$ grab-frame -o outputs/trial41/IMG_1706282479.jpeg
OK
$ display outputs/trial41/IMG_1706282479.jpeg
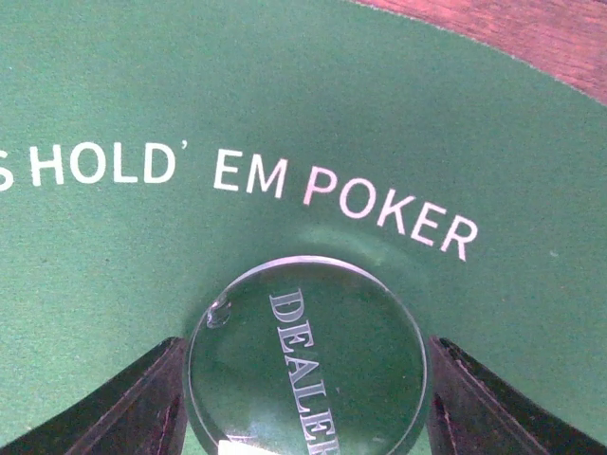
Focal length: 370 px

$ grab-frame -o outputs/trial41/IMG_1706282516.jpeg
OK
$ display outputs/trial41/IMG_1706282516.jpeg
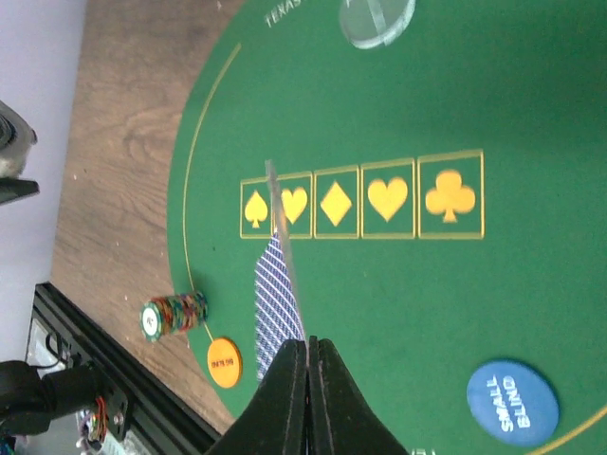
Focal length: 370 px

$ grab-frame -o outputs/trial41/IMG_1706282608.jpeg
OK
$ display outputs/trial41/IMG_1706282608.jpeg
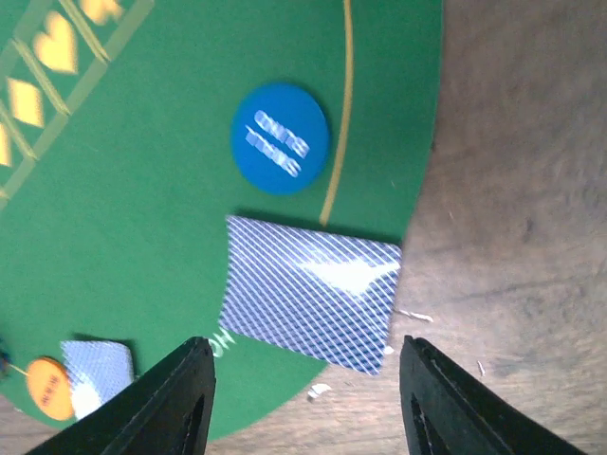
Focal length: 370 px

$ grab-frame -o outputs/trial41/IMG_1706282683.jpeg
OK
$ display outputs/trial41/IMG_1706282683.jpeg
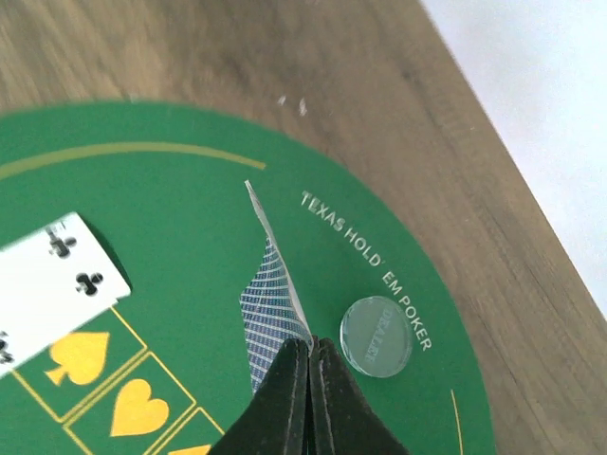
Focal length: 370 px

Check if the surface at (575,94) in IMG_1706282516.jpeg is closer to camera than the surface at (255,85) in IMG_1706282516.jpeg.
Yes
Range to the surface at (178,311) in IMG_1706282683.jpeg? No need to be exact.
I'd say 236mm.
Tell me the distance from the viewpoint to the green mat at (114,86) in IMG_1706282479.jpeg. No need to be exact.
97mm, roughly.
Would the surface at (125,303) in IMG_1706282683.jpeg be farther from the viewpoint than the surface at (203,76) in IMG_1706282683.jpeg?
No
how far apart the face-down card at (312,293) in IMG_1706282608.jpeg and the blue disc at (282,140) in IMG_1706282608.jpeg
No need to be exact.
I'd say 73mm.
